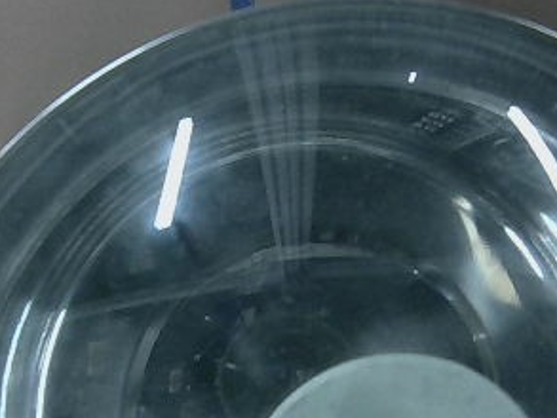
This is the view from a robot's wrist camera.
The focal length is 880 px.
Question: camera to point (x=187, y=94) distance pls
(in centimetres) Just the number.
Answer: 21.7

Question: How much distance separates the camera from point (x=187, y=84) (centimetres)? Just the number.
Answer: 21.6

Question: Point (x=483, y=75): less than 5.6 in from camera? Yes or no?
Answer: no

